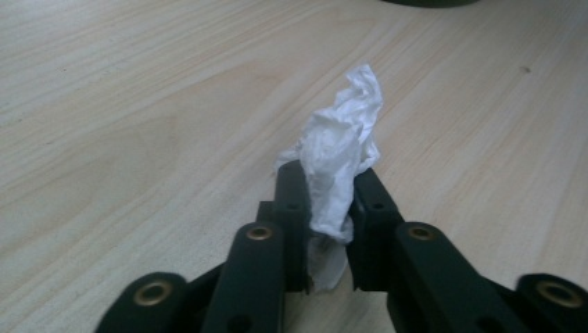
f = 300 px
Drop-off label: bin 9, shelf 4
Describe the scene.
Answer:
A black gripper holds a crumpled white piece of what looks like tissue between its two jaws. Below it is a pale surface with wood grain, and part of a dark object shows at the top edge.
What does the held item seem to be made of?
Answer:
It seems to be made of thin, crumpled paper, like tissue.
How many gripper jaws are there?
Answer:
Two jaws.
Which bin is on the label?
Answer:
The label says bin 9.
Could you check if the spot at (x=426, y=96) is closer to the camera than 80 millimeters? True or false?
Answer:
False
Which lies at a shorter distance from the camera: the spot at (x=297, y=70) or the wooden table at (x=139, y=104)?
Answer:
wooden table at (x=139, y=104)
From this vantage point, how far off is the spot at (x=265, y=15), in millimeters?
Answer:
173
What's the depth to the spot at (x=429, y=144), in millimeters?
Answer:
140
